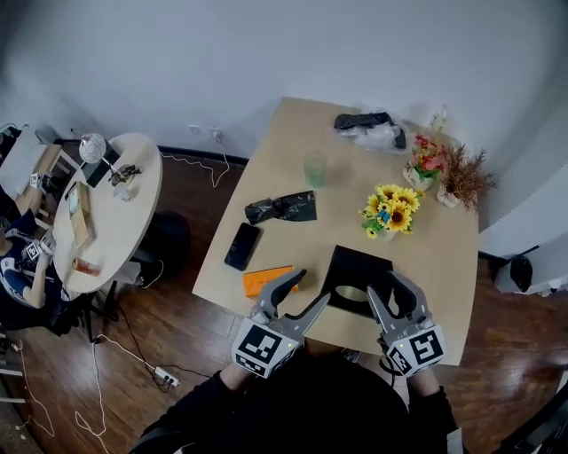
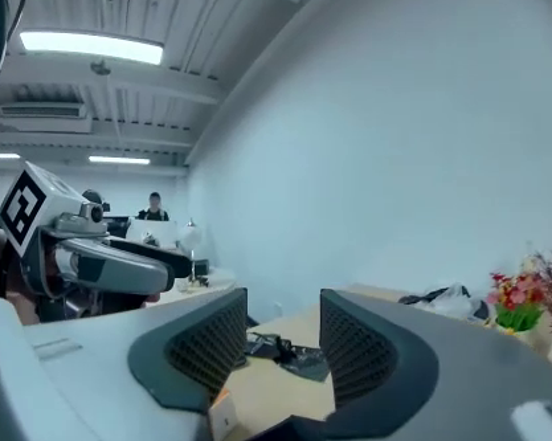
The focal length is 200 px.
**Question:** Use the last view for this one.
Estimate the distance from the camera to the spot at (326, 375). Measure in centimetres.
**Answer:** About 40.5 centimeters

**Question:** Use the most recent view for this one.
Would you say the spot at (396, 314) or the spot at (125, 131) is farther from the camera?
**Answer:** The spot at (125, 131)

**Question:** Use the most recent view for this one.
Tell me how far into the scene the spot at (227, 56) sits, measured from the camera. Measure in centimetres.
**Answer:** About 161.8 centimeters

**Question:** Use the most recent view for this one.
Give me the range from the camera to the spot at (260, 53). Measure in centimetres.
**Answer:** About 132.5 centimeters

